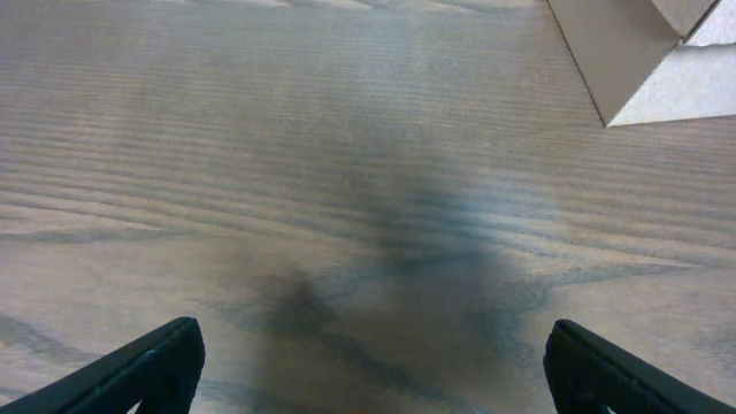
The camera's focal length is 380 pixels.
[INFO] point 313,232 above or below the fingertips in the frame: Above.
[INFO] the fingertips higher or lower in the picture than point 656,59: Lower.
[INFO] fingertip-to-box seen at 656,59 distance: 19 cm.
